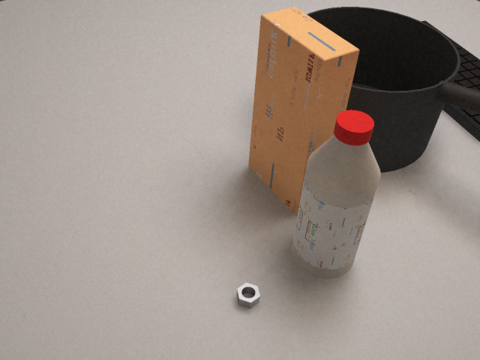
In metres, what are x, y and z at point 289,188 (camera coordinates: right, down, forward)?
(0.053, 0.009, 0.559)

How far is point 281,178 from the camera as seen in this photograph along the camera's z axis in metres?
0.57

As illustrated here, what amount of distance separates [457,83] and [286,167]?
0.35 meters

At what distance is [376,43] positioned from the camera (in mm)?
716

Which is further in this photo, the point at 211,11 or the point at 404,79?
the point at 211,11

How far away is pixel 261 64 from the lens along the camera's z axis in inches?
20.62

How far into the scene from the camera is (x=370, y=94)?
0.55 metres

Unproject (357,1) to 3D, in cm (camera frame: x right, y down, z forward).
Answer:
(21.6, -32.8, 97.5)

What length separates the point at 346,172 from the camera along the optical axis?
0.43m

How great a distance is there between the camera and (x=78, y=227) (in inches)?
21.28

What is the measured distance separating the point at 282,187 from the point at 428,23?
0.50m

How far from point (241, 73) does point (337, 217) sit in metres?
0.38

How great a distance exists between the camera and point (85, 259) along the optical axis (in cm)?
51.2

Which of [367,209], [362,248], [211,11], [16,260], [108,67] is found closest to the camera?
[367,209]

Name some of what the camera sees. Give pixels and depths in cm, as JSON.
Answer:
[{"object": "bottle", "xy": [336, 198], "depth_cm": 43.7}]

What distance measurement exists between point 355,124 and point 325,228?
3.89 inches

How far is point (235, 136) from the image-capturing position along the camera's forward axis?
664mm

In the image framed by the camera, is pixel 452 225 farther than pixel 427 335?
Yes
